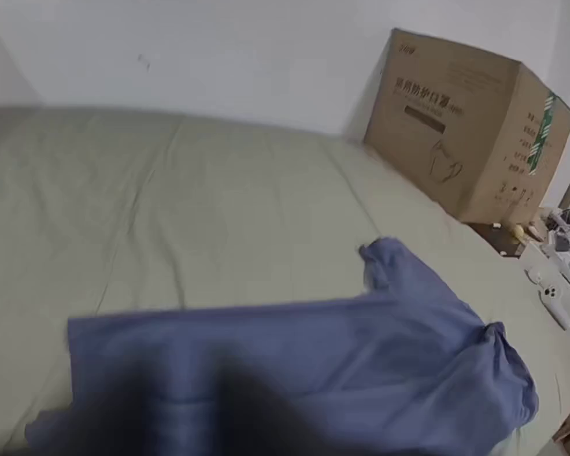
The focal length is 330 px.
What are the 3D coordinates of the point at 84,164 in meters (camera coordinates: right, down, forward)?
(-0.407, -0.132, 0.579)

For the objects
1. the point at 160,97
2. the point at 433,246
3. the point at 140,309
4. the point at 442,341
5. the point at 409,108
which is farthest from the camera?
the point at 409,108

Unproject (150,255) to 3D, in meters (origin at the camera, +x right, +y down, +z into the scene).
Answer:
(-0.186, 0.040, 0.429)

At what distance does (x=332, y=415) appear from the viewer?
0.309 m

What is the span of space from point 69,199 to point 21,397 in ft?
1.189

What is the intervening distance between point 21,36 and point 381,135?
4.510 feet

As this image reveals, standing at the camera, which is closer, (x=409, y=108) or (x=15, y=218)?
(x=15, y=218)

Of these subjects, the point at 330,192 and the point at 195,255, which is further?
the point at 330,192

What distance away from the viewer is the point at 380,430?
1.008 ft

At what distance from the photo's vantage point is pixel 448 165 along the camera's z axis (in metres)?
0.992

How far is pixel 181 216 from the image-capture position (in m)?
0.531

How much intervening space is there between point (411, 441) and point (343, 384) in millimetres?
106

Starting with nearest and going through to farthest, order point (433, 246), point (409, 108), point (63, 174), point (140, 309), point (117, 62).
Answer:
point (140, 309) → point (63, 174) → point (433, 246) → point (117, 62) → point (409, 108)

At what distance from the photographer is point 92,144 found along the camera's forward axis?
0.666 m

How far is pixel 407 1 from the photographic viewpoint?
1.106 metres

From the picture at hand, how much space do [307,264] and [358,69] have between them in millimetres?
996

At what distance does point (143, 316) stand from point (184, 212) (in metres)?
0.243

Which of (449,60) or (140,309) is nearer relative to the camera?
(140,309)

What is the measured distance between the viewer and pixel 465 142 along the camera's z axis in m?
0.925

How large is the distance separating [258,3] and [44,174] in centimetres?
87.5

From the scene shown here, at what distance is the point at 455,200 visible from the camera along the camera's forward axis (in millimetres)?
968

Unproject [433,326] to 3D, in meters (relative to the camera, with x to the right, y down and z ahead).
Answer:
(0.233, 0.145, 0.468)

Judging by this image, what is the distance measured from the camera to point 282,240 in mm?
565
